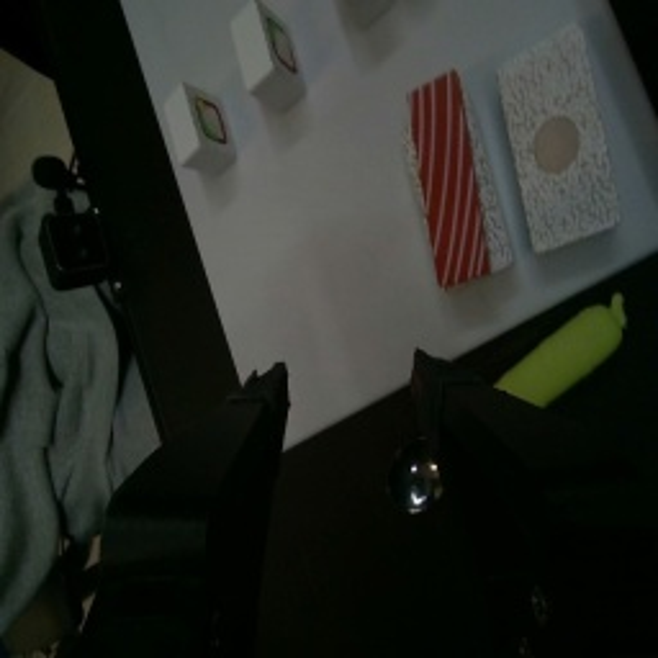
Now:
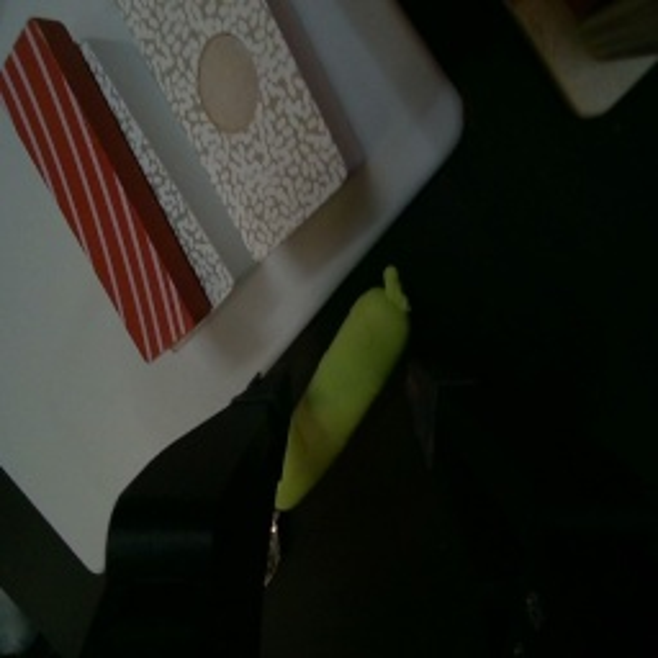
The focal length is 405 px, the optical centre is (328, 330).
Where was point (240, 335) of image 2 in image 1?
[480, 306]
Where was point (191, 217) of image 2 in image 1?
[497, 211]
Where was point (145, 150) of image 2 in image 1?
[481, 162]
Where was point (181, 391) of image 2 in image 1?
[415, 331]
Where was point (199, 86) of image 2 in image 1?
[535, 139]
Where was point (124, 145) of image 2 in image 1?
[471, 154]
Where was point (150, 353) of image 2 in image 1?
[445, 281]
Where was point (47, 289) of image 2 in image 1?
[335, 227]
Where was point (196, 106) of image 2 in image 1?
[529, 149]
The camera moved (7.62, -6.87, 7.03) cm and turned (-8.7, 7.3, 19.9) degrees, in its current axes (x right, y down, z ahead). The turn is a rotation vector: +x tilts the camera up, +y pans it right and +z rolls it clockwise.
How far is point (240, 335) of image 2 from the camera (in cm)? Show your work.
Match in image 1: (480, 306)
Lens distortion: small
With the camera's turn undone = (480, 306) rotated by (8.7, -7.3, -19.9) degrees = (401, 205)
Disparity in x = 401 - 240 = 161 px
Pixels from centre = 401 - 328 = 73 px
Depth = (focal length × move right - pixels from centre × move ahead) / disparity = (405 × 7.62 - 73 × 7.03) / 161 = (3086.1 - 513.19) / 161 = 2572.91 / 161 = 16.0 cm
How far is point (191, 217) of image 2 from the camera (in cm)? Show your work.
Match in image 1: (497, 211)
Lens distortion: small, but non-square pixels can throw off triangulation
Depth ≈ 12.5 cm
